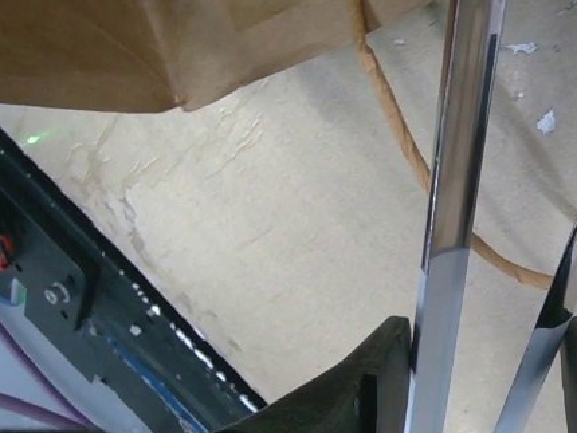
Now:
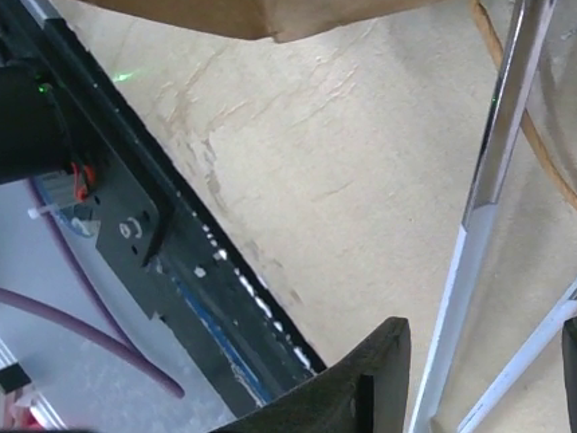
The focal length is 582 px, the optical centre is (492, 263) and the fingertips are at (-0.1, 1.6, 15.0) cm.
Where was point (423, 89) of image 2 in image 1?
[327, 132]
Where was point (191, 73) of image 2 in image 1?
[99, 132]
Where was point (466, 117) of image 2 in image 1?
[371, 156]
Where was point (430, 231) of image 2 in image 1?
[353, 269]
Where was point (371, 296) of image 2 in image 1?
[307, 338]
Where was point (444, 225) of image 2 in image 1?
[366, 263]
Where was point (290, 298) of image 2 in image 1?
[229, 347]
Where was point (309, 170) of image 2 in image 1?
[229, 220]
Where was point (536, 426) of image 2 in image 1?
out of view
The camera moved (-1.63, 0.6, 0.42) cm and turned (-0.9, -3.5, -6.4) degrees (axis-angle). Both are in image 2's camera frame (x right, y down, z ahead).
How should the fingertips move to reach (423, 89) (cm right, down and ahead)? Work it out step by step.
In image 1: (327, 132)
Lens distortion: small
With the camera's turn undone = (327, 132) rotated by (0.9, 3.5, 6.4) degrees = (380, 109)
Parallax in x = 380 - 423 = -43 px
Pixels from centre = 380 - 492 = -112 px
Depth = (focal length * move right - pixels from centre * move ahead) / parallax = (582 * (-1.63) - (-112) * 0.42) / (-43) = (-948.66 - (-47.04)) / (-43) = -901.62 / (-43) = 21.0 cm
Right of the camera = (x - centre x) * depth / focal length = (423 - 492) * 21.0 / 582 = -2.5 cm
Down from the camera = (y - centre y) * depth / focal length = (89 - 263) * 21.0 / 582 = -6.3 cm
From the fingertips = (right, down, depth) - fingertips = (-2.5, -6.3, 21.0) - (-0.1, 1.6, 15.0) = (-2.4, -7.9, 6.0) cm
Between the fingers? no
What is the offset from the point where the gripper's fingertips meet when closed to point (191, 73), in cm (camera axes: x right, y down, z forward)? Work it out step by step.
In image 1: (99, 132)
Lens distortion: too large to triangulate
Depth: about 27.8 cm
Right of the camera: about -14.6 cm
Down from the camera: about -9.2 cm
From the fingertips = (right, down, depth) - fingertips = (-14.6, -9.2, 27.8) - (-0.1, 1.6, 15.0) = (-14.5, -10.8, 12.8) cm
Between the fingers? no
